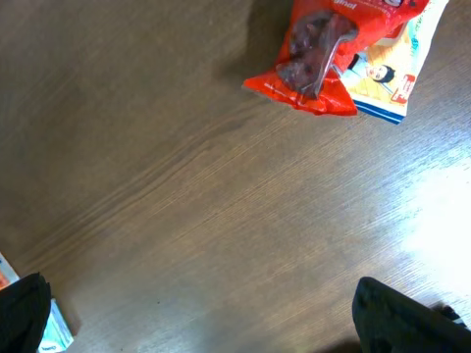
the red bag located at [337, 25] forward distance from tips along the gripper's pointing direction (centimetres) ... 21.8
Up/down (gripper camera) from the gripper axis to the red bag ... up
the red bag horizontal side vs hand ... right
